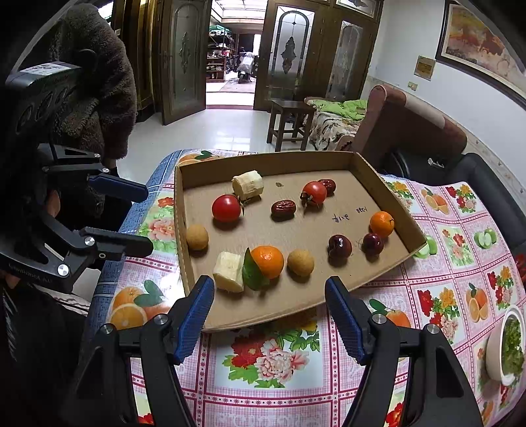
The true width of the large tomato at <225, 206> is 1.3 inches.
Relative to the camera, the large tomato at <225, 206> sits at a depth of 8.5 inches.
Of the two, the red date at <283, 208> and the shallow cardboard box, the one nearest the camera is the red date.
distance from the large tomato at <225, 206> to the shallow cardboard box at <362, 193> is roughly 8.8 inches
